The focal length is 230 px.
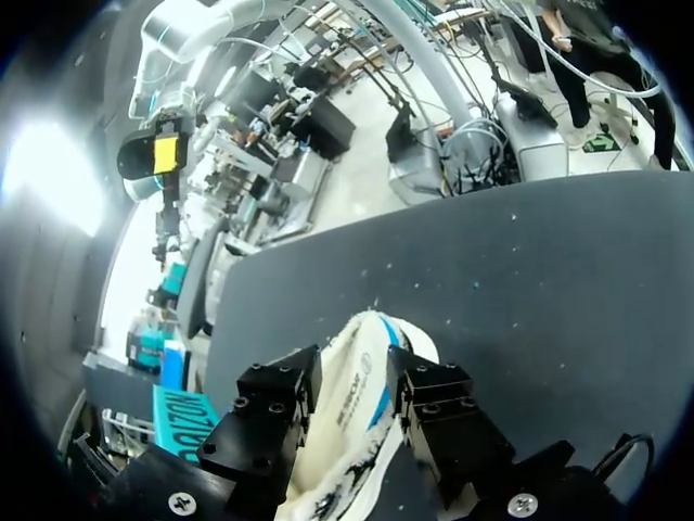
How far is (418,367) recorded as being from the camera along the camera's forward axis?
8.7 cm

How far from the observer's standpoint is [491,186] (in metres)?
0.792

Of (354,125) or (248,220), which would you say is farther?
(248,220)

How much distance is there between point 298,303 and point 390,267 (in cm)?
14.5

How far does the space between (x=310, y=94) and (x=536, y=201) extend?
7.948ft

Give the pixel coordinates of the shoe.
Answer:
[350, 403]

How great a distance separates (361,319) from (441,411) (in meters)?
0.099

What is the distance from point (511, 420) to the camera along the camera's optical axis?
10.0cm

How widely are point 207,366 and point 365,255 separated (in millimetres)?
571

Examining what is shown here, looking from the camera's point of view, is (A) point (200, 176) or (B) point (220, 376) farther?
(A) point (200, 176)

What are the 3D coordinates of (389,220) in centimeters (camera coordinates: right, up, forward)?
(4.0, 5.1, 24.8)

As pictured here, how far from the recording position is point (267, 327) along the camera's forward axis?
34.0cm

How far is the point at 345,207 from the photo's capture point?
1.639 m

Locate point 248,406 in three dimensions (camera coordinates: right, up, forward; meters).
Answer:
(-0.037, -0.049, 0.064)

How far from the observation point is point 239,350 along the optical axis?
15.25 inches

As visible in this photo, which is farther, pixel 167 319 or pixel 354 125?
pixel 167 319

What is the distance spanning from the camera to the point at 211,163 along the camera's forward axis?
3072mm

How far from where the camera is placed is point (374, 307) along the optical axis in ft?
0.714
